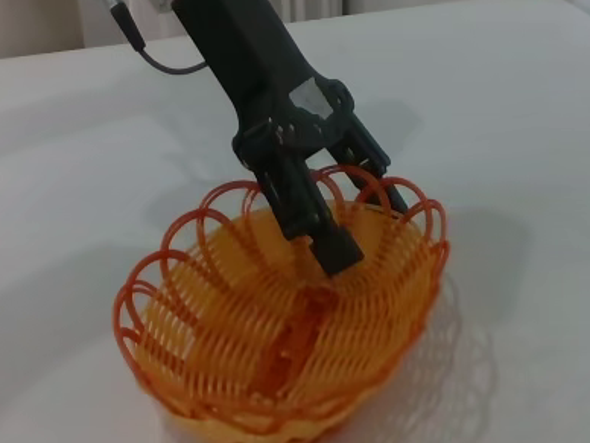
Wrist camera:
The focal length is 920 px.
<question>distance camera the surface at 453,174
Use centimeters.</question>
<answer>About 54.3 centimeters.</answer>
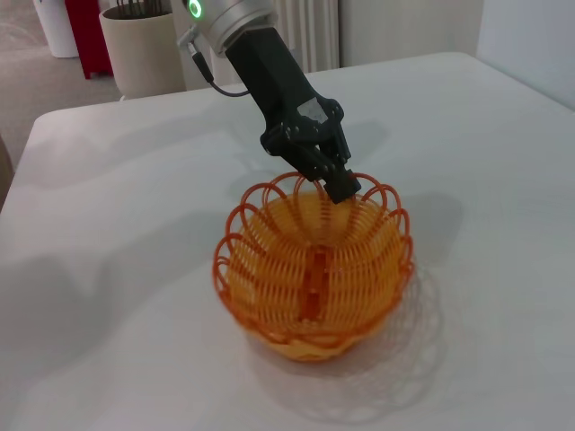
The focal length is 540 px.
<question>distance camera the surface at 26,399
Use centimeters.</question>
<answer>About 31.7 centimeters.</answer>
